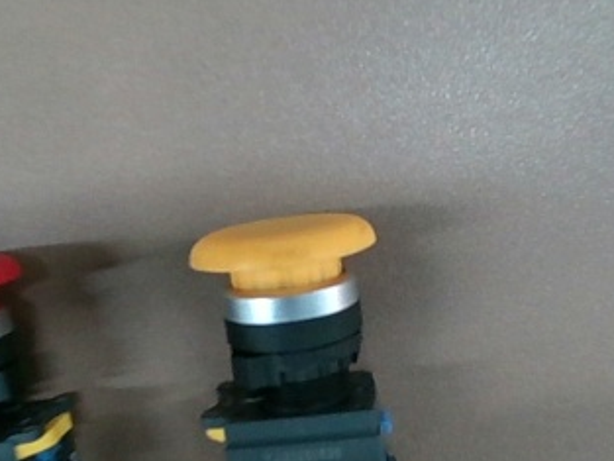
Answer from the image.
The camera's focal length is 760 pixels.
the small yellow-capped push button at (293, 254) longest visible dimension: 37 mm
